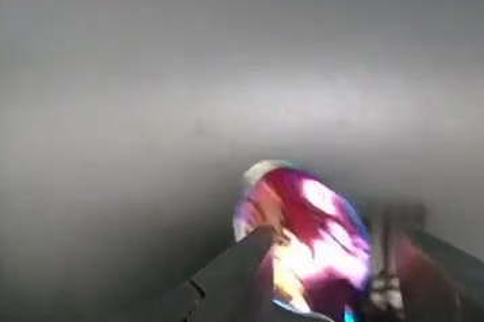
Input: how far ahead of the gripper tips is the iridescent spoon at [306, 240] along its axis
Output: 1.7 centimetres
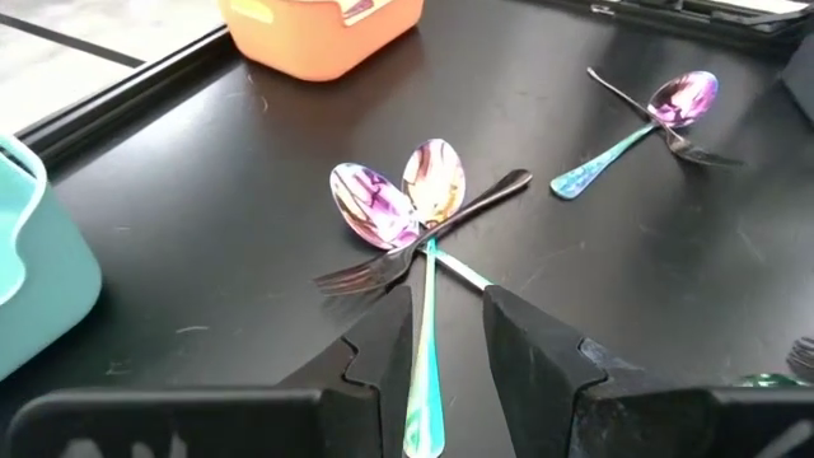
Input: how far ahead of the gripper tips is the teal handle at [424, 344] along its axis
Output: 8.9 centimetres
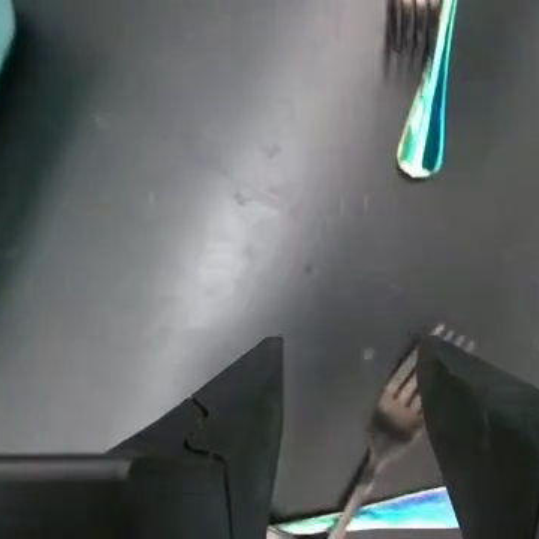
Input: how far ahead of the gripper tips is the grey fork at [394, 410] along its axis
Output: 8.4 centimetres
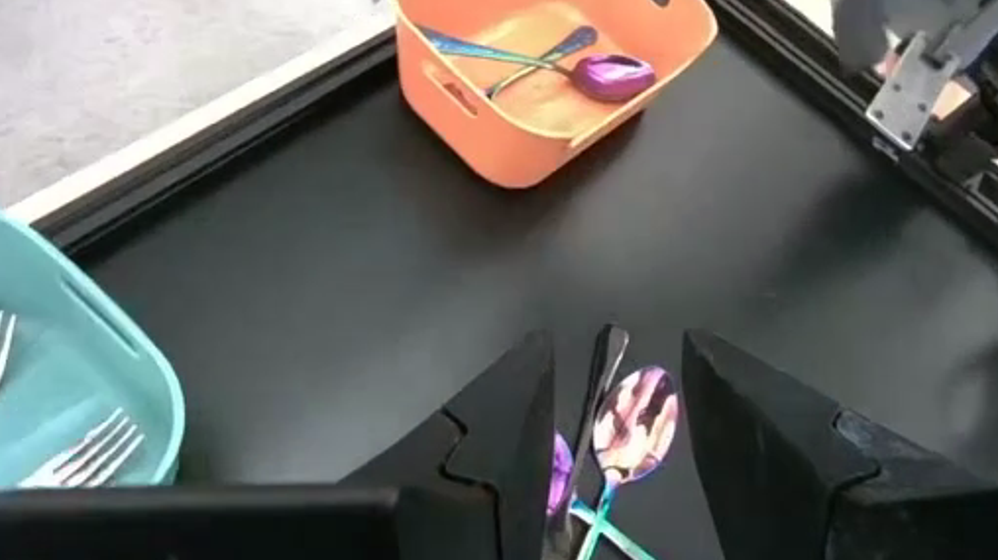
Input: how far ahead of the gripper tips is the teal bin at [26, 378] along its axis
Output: 14.6 centimetres
